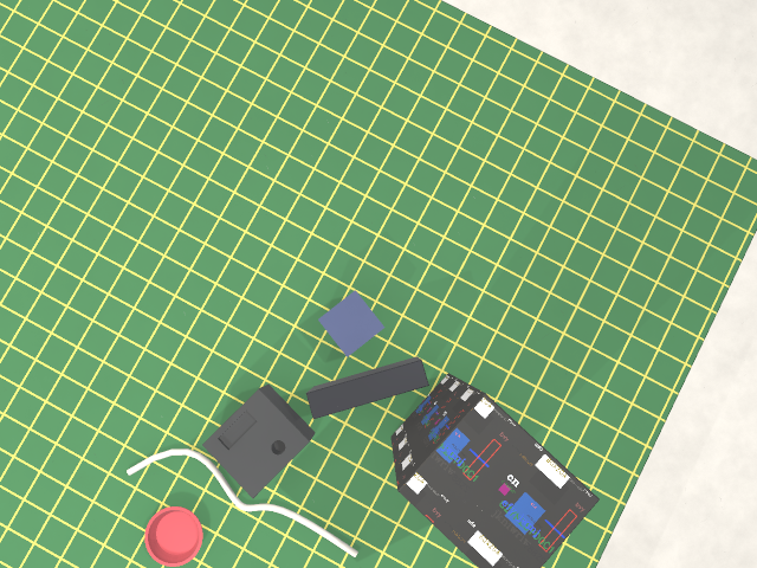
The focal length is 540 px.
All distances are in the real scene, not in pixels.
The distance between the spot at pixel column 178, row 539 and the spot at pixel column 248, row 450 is 12.1 cm.
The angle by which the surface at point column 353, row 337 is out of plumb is 90 deg.
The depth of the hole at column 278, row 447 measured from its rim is 1.4 cm.
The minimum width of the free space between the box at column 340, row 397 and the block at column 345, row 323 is 1.9 cm.
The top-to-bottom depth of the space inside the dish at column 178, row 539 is 0.9 cm.
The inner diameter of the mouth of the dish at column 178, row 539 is 4.7 cm.
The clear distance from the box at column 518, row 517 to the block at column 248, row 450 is 7.1 cm.
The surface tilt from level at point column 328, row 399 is 0 deg.
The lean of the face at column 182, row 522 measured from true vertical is 90 deg.
